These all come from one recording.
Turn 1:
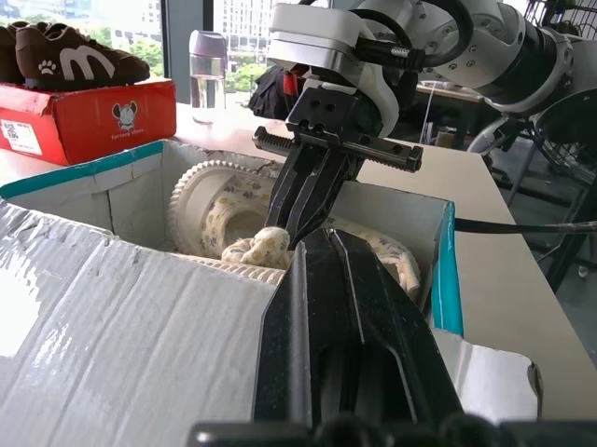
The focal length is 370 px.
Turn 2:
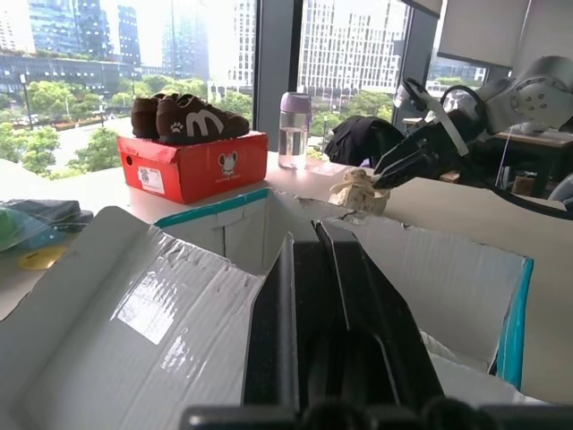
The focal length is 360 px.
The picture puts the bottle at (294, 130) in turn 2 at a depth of seventy-four centimetres.
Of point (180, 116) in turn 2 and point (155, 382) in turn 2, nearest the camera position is point (155, 382) in turn 2.
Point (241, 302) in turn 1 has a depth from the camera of nine centimetres.
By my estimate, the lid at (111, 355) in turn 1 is ten centimetres from the camera.
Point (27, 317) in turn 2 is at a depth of sixteen centimetres.
